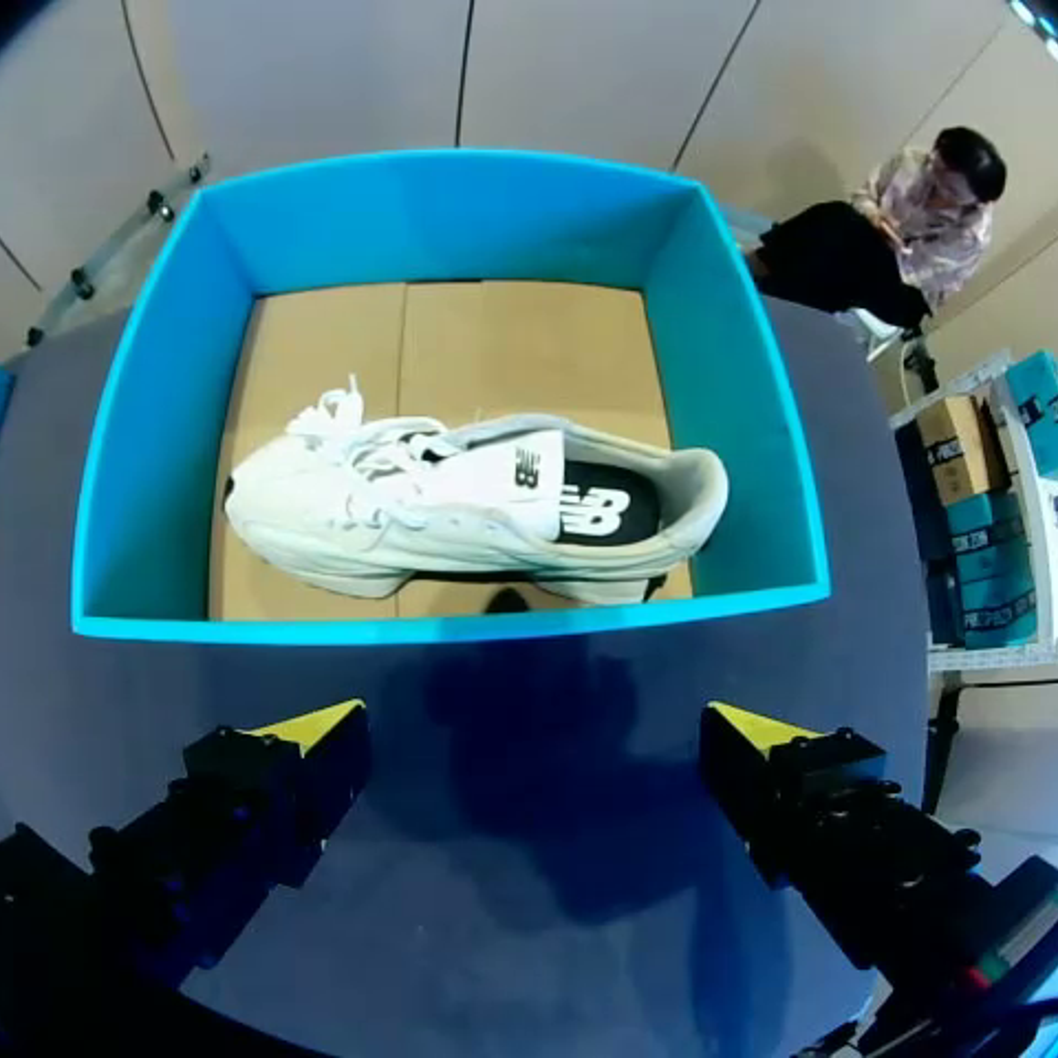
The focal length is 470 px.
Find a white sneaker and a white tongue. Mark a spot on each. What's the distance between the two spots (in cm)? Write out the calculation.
White sneaker: pixel (358, 505), depth ~ 21.2 cm
White tongue: pixel (514, 474), depth ~ 20.9 cm
Offset across the image ~ 7.7 cm
Depth offset = 21.2 - 20.9 = 0.3 cm
Total distance = sqrt(offset across the image**2 + depth offset**2) = sqrt(7.7**2 + 0.3**2) = 7.7 cm
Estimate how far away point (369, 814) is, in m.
0.264
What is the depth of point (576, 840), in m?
0.282
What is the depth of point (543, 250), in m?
0.323
